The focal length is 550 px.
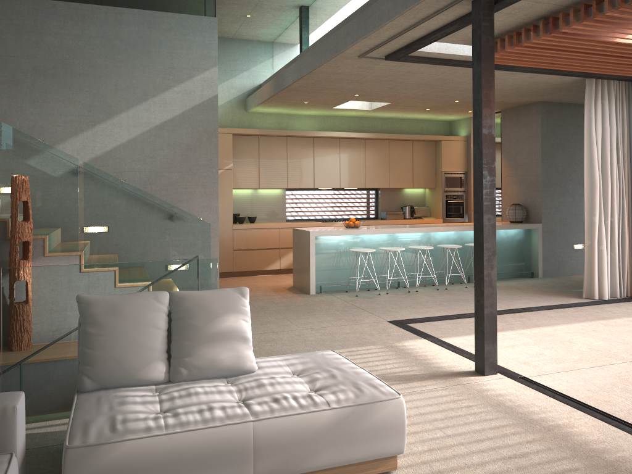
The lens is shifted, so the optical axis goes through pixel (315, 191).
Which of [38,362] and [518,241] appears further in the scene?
[518,241]

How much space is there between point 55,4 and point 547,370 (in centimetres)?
663

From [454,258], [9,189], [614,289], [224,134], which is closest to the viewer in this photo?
[9,189]

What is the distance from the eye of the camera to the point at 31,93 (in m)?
6.51

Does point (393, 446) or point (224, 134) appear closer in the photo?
point (393, 446)

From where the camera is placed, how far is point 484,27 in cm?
425

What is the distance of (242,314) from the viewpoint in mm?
3171

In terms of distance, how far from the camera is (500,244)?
9.03 meters

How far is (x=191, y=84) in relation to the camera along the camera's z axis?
7.16 meters

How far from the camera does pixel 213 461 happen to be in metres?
2.41

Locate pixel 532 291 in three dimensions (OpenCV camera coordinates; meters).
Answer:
(3.13, 1.44, 7.88)

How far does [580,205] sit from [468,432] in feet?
23.9

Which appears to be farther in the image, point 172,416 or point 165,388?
point 165,388

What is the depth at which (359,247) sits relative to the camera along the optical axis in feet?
26.7

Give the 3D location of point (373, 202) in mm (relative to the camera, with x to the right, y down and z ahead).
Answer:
(1182, 236, 11169)

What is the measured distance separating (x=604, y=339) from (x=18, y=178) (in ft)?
19.0

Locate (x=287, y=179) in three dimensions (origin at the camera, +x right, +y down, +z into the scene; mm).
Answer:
(-514, -218, 9976)

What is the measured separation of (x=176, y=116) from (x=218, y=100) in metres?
2.94

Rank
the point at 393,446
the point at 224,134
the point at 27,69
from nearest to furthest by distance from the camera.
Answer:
the point at 393,446 < the point at 27,69 < the point at 224,134

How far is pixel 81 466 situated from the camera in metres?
2.23

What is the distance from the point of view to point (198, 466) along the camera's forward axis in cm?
239

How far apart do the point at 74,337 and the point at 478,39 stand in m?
3.62

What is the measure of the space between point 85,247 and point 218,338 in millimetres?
3005
